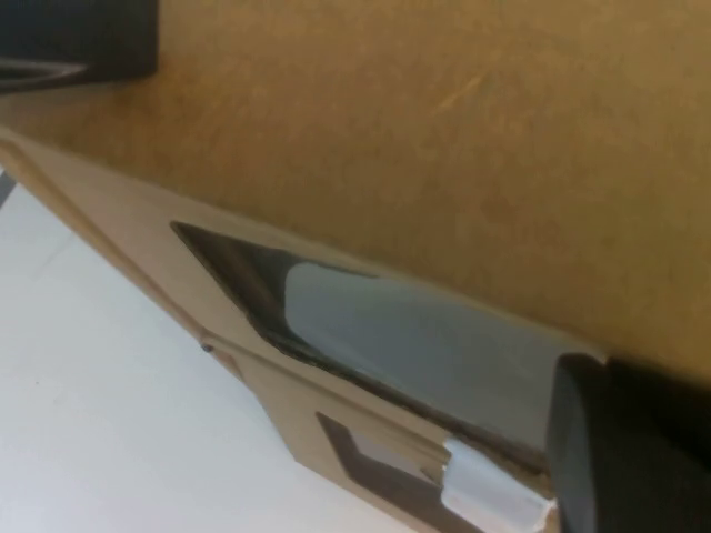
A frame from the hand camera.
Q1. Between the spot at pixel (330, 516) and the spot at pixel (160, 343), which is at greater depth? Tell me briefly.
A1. The spot at pixel (160, 343), by depth.

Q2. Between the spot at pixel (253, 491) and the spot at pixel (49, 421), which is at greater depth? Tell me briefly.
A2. The spot at pixel (49, 421), by depth.

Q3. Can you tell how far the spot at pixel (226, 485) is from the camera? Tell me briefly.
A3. Maybe 443 millimetres.

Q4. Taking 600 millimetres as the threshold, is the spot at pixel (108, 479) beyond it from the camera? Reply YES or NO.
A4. NO

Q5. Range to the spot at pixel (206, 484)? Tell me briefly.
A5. Looks like 446 millimetres.

